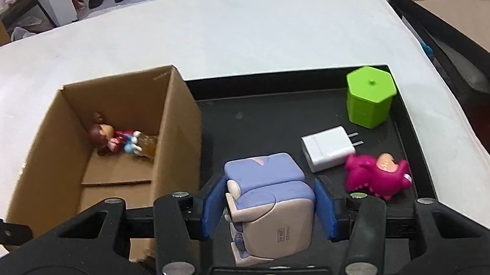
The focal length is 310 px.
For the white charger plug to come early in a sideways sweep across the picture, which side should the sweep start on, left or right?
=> right
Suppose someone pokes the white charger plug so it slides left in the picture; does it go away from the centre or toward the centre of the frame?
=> toward the centre
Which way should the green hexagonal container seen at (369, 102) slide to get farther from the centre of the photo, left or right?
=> right
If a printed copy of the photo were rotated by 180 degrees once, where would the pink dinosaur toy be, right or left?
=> left
